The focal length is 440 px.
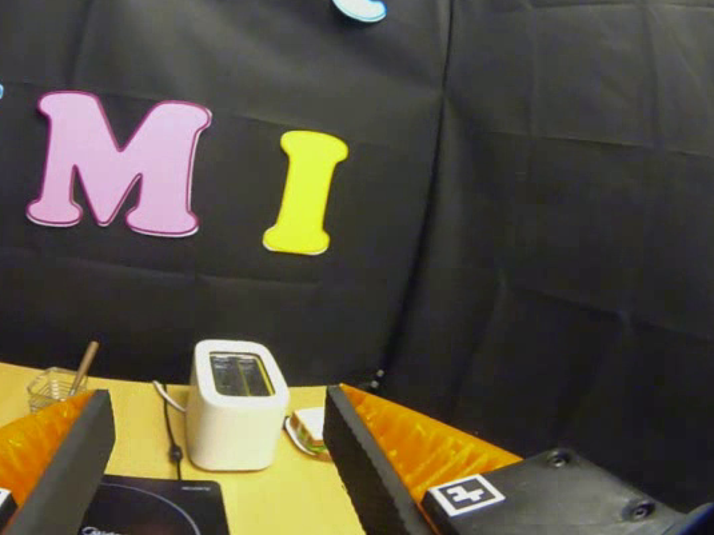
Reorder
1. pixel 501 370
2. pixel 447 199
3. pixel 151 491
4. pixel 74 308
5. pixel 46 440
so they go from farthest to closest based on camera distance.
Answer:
pixel 447 199 > pixel 501 370 > pixel 74 308 > pixel 151 491 > pixel 46 440

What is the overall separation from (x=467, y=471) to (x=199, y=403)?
0.518m

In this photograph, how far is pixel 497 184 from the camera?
1.060 meters

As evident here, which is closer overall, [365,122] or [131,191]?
[131,191]

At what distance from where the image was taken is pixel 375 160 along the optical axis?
1067 millimetres

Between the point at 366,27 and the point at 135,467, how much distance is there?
1221 millimetres

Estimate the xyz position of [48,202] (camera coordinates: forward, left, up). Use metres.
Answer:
(0.709, 0.630, 0.139)

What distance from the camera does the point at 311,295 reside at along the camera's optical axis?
106.9 centimetres

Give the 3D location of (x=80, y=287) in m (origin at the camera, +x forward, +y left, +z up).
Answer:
(0.792, 0.588, -0.069)

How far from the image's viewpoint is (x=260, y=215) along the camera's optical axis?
0.951 metres

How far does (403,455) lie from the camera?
11.4 centimetres

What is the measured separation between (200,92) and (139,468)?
2.776ft

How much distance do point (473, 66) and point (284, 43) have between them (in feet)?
1.851

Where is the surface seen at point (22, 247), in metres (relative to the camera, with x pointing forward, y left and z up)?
(0.704, 0.695, 0.024)

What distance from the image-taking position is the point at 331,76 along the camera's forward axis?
0.962 metres

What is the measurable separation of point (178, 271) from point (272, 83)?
54.1 centimetres

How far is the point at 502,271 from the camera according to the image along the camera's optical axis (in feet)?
3.401

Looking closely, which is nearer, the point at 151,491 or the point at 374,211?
the point at 151,491

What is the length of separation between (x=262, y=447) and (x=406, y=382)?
679mm

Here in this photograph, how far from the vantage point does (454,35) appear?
1134 millimetres

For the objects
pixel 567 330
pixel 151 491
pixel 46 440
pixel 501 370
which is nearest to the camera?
pixel 46 440

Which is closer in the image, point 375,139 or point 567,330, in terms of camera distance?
point 567,330

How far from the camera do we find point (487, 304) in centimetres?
105.5
